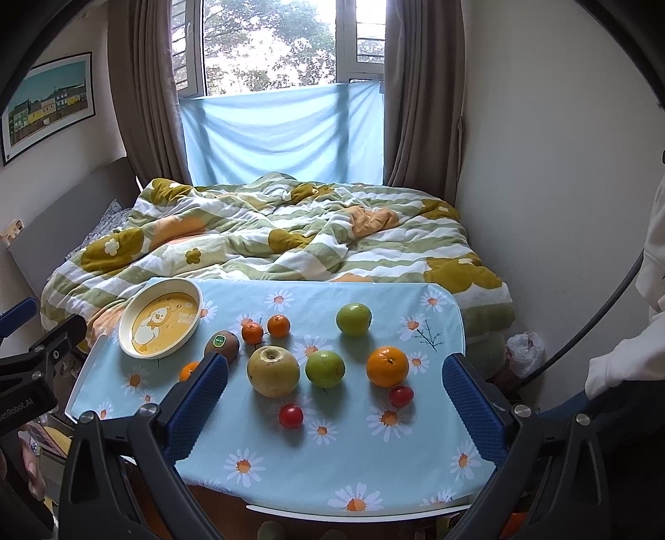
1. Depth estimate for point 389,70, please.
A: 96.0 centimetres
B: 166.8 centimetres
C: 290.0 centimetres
A: 96.0 centimetres
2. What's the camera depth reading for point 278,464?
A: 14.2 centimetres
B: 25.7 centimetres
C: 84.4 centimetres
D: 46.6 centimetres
B: 25.7 centimetres
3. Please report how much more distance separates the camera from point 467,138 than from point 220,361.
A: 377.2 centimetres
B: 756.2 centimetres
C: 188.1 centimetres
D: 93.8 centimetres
D: 93.8 centimetres
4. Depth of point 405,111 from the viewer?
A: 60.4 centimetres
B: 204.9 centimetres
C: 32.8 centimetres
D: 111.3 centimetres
D: 111.3 centimetres
